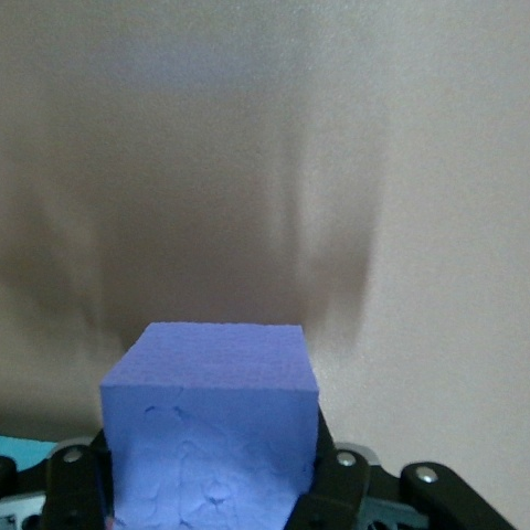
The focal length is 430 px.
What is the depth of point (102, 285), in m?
0.164
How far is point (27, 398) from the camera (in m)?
0.178
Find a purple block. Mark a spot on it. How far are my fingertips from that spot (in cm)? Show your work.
Where the fingertips would meet: at (221, 431), depth: about 16.4 cm
Purple block: at (212, 403), depth: about 11.3 cm
Ahead = object depth - fingertip depth = 11.3 - 16.4 = -5.1 cm
Right of the fingertips: about 0.1 cm
Down from the fingertips: about -2.7 cm
Distance = sqrt(ahead^2 + right^2 + down^2) = sqrt((-5.1)^2 + 0.1^2 + (-2.7)^2) = 5.8 cm
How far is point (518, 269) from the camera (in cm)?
16.1
